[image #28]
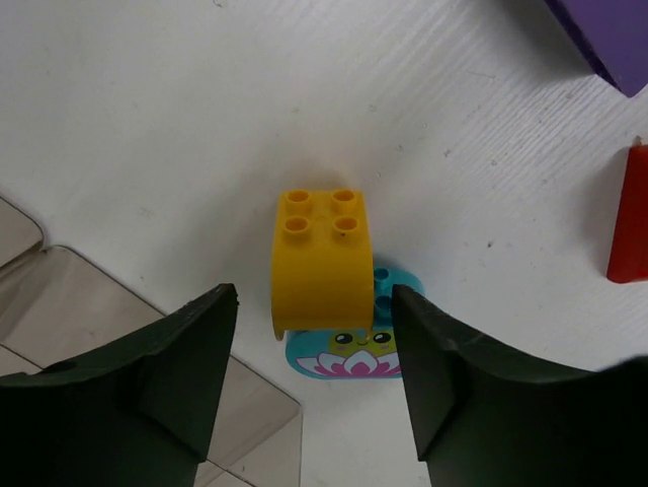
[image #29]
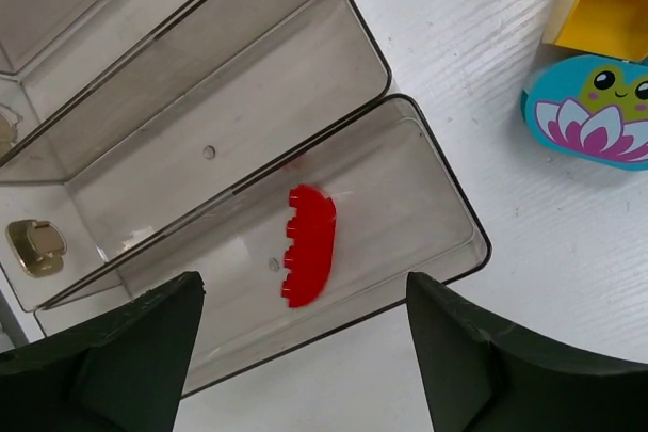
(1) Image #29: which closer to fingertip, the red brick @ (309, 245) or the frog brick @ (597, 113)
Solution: The red brick
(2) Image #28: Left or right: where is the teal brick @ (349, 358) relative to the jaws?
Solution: Right
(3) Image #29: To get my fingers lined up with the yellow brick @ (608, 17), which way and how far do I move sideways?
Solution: Right by 109 millimeters
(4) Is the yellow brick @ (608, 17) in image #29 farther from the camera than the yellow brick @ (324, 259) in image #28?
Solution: Yes
